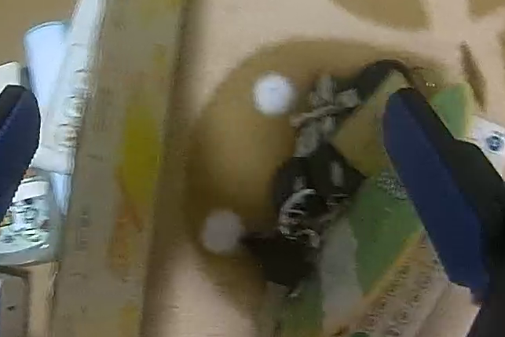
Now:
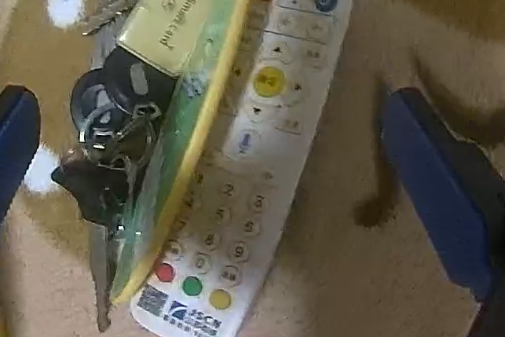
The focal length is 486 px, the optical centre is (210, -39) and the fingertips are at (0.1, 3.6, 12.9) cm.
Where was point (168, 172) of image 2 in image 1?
[376, 255]
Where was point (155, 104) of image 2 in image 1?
[346, 195]
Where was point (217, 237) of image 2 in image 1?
[389, 304]
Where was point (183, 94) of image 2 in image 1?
[381, 193]
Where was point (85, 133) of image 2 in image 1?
[283, 210]
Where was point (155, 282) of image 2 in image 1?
[329, 335]
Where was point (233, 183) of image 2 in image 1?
[409, 265]
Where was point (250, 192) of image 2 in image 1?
[421, 273]
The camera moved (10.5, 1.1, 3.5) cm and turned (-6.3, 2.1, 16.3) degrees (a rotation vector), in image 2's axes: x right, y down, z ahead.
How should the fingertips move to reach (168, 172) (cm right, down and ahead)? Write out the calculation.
In image 1: (376, 255)
Lens distortion: too large to triangulate
Estimated depth ≈ 14.4 cm
Right of the camera ≈ -1.3 cm
Down from the camera ≈ 6.7 cm
From the fingertips = (right, down, depth) - fingertips = (-1.3, 6.7, 14.4) - (0.1, 3.6, 12.9) = (-1.4, 3.1, 1.5) cm
Is that point where the fingertips would close? no
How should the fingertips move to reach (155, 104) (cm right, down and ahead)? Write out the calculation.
In image 1: (346, 195)
Lens distortion: too large to triangulate
Estimated depth ≈ 18.5 cm
Right of the camera ≈ -2.2 cm
Down from the camera ≈ 5.6 cm
From the fingertips = (right, down, depth) - fingertips = (-2.2, 5.6, 18.5) - (0.1, 3.6, 12.9) = (-2.3, 2.0, 5.6) cm
Is that point where the fingertips would close? no
